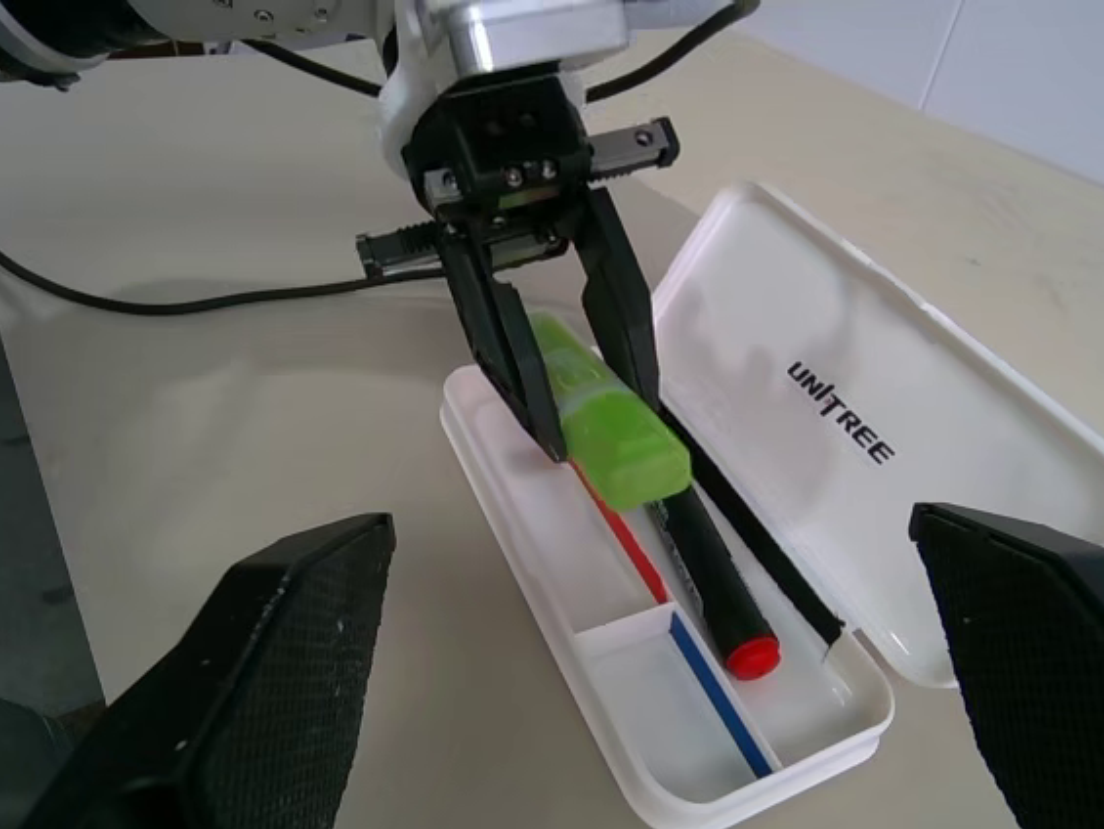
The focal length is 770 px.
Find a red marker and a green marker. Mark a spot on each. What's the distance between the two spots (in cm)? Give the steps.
Red marker: pixel (718, 593), depth ≈ 23.3 cm
Green marker: pixel (610, 421), depth ≈ 21.3 cm
Difference in the image plane ≈ 6.1 cm
Depth difference = 23.3 - 21.3 = 2.0 cm
Total distance = √(difference in the image plane² + depth difference²) = √(6.1² + 2.0²) = 6.4 cm
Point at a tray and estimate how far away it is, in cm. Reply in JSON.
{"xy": [753, 773], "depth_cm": 20.7}
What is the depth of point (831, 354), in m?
0.253
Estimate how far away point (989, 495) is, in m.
0.211
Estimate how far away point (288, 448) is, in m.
0.274
